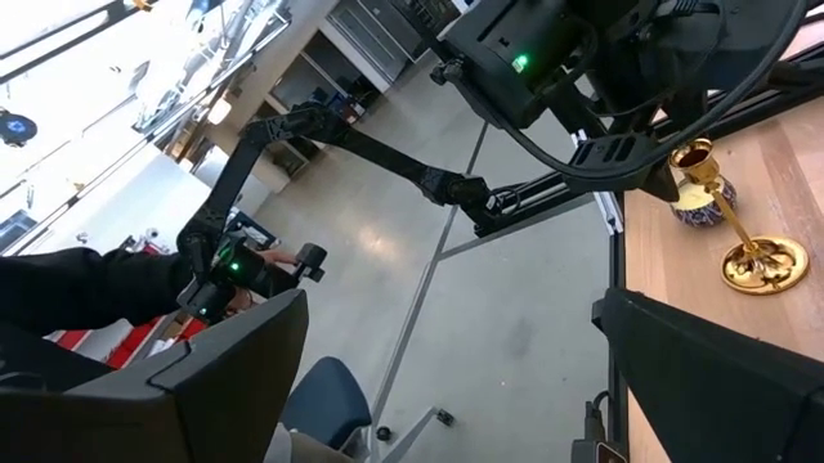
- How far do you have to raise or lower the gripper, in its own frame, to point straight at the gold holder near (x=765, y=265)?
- 4.2 inches down
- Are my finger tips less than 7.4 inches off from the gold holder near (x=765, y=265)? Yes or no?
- No
